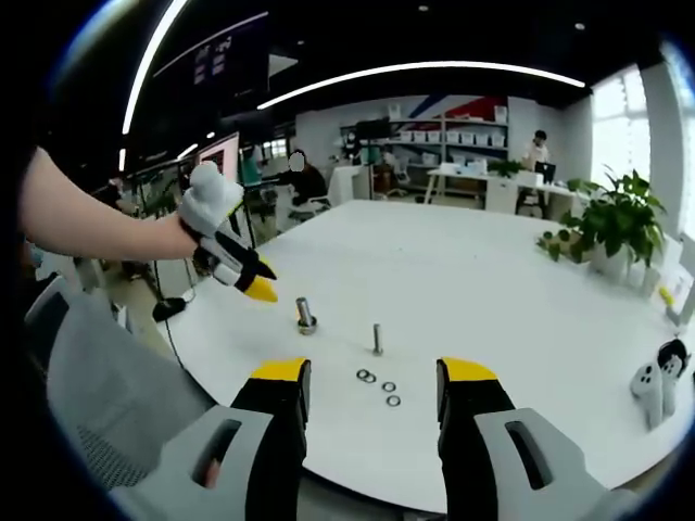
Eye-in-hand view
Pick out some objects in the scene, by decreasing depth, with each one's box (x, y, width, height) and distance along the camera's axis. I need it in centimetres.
1. gray office chair: [387, 156, 23, 40], 477.6 cm
2. white desk: [328, 165, 42, 41], 380.2 cm
3. green potted plant: [488, 160, 37, 18], 263.1 cm
4. black monitor: [534, 162, 22, 21], 237.2 cm
5. white desk: [169, 201, 524, 311], 48.0 cm
6. small metal bolt: [296, 297, 21, 38], 37.9 cm

